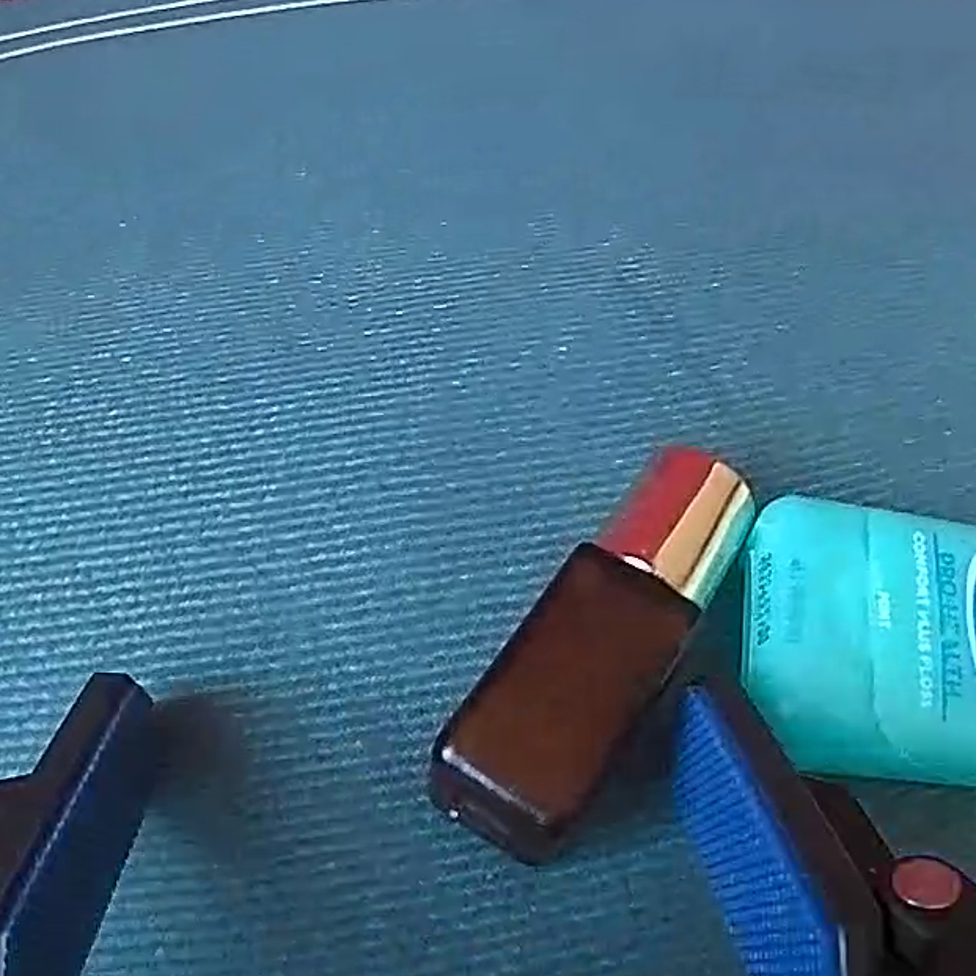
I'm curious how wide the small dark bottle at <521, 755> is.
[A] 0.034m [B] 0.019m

B

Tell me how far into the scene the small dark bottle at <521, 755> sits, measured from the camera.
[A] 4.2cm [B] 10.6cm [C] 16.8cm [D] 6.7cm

B

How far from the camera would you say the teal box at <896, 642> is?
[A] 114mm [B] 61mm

A

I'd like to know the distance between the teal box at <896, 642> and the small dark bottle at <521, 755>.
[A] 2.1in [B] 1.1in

A

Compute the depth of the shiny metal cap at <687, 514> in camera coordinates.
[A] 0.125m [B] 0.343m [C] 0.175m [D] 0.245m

A

